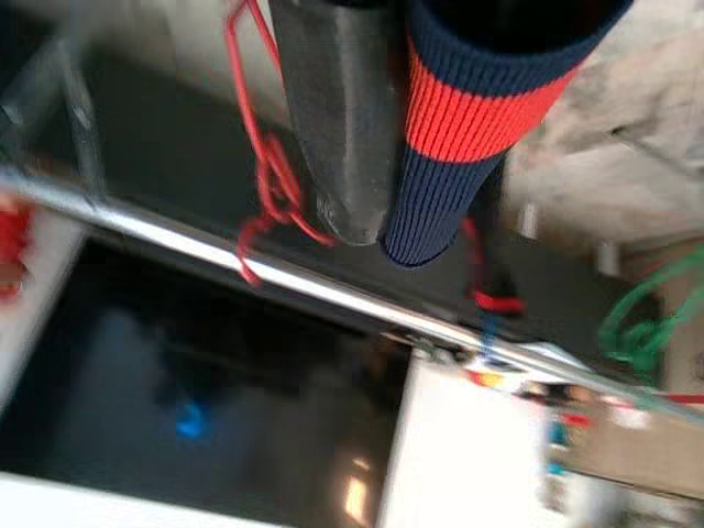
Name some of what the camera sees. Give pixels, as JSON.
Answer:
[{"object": "rail", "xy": [275, 275]}, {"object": "striped navy cuff", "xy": [462, 121]}]

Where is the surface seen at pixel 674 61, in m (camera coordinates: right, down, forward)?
(0.708, -0.462, 0.953)

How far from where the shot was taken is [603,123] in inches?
45.07

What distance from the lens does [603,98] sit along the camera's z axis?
107.3 centimetres

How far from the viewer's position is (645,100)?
1052 mm

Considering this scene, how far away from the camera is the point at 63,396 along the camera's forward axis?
104.0cm

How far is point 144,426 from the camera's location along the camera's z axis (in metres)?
1.09

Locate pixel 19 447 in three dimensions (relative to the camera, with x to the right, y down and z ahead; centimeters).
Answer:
(-75.8, 40.0, 99.2)

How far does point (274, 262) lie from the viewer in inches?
19.30

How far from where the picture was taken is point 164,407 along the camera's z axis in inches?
44.19

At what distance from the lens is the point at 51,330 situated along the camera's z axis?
3.460ft
